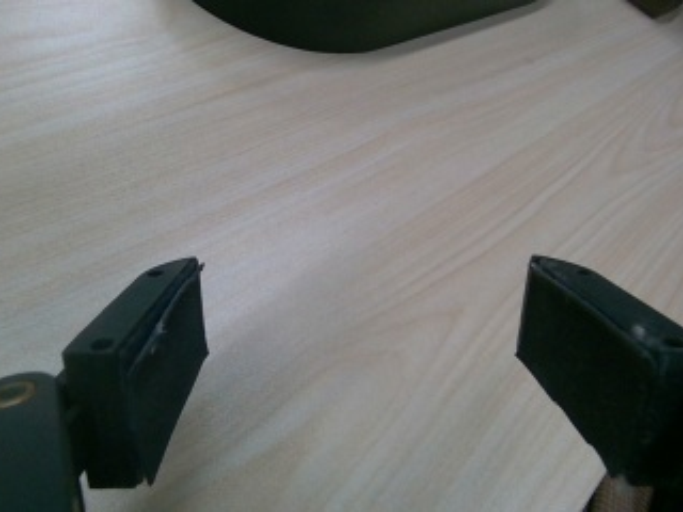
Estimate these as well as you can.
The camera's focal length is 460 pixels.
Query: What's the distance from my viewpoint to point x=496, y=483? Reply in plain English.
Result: Maybe 14.2 cm.
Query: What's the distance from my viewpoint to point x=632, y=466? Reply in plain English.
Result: Maybe 7.2 cm.
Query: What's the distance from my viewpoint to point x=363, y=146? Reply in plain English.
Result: Maybe 19.3 cm.
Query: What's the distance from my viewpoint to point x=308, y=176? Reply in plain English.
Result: Maybe 17.6 cm.
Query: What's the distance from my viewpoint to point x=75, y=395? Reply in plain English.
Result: Maybe 6.4 cm.
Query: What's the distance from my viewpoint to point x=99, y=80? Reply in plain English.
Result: Maybe 16.5 cm.
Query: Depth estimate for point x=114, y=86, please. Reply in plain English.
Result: It's roughly 16.5 cm from the lens.
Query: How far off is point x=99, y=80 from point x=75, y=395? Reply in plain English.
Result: My estimate is 14.1 cm.
